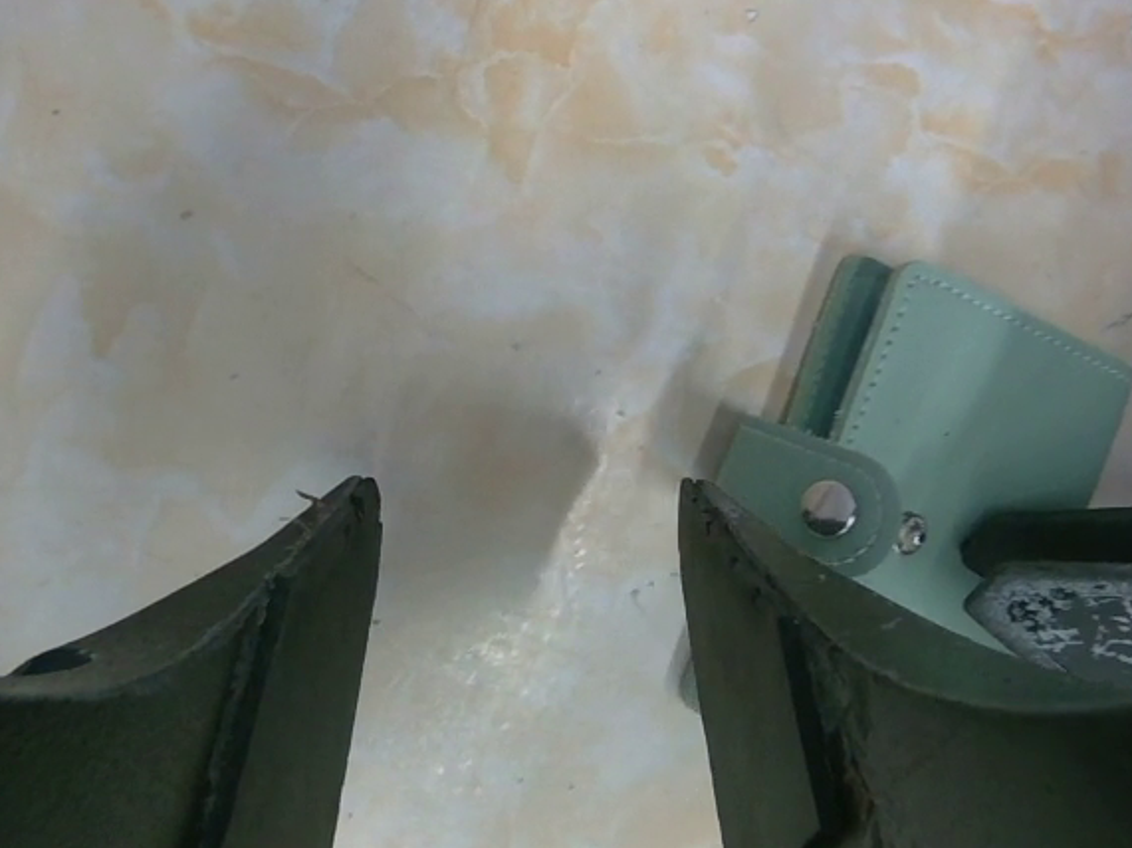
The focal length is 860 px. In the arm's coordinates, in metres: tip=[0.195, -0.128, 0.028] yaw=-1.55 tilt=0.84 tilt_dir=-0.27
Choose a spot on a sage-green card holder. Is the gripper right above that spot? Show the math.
Sage-green card holder: pixel (958, 405)
Where the gripper would land: (497, 477)
Error right in the picture ≈ 0.092 m
Error up in the picture ≈ 0.014 m
Picture right, in the arm's axes = (cos(yaw), sin(yaw)) = (cos(-1.55), sin(-1.55)) = (0.021, -1.000)
Picture up, in the arm's axes = (-sin(yaw), cos(yaw)) = (1.000, 0.021)
Move = error right * picture right + error up * picture up = 0.092 * (0.021, -1.000) + 0.014 * (1.000, 0.021) = (0.016, -0.092) m
Target = tip + move = (0.195, -0.128) + (0.016, -0.092) = (0.211, -0.220) m
Length of the move = sqrt(0.016^2 + (-0.092)^2) = 0.093 m
Lined up (within 0.02 m)? 0.093 >= 0.02, so no
